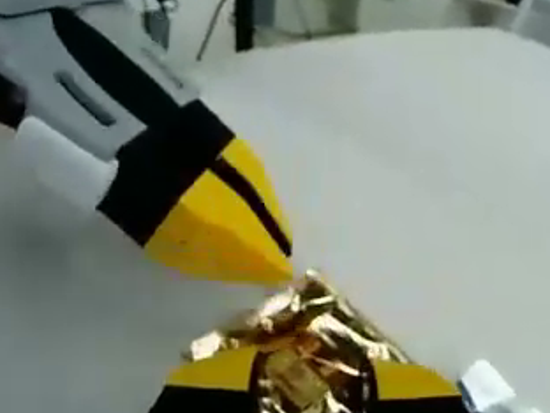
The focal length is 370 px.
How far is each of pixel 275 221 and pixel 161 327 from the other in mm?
63

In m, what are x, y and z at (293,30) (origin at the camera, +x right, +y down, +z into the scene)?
(0.151, -1.688, 3.315)

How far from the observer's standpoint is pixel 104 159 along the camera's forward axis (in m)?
0.093

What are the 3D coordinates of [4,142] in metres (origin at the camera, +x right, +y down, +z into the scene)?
(-0.247, -0.052, 0.268)

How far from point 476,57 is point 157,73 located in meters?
0.520

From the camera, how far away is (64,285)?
153 millimetres

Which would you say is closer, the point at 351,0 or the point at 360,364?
the point at 360,364

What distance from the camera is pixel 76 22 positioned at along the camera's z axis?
112mm

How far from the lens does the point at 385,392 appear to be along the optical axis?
0.082 metres

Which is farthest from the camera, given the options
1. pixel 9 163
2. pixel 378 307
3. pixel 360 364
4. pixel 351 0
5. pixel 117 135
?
pixel 351 0

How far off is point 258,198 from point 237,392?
0.072 metres

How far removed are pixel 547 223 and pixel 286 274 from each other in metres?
0.167

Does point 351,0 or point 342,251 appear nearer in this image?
point 342,251

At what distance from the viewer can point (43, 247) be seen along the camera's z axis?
6.74 inches

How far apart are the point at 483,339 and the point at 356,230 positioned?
8.2 centimetres

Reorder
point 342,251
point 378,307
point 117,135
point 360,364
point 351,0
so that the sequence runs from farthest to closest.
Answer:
point 351,0
point 342,251
point 378,307
point 360,364
point 117,135

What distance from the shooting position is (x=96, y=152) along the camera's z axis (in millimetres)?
92

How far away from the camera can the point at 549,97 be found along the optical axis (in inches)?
14.06

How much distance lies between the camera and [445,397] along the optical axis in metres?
0.075

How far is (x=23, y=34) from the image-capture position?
8.6cm

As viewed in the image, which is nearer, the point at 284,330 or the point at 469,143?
the point at 284,330

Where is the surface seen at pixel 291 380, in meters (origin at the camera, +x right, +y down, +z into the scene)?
(0.005, 0.061, 0.120)

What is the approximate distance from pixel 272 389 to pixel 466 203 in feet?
0.495
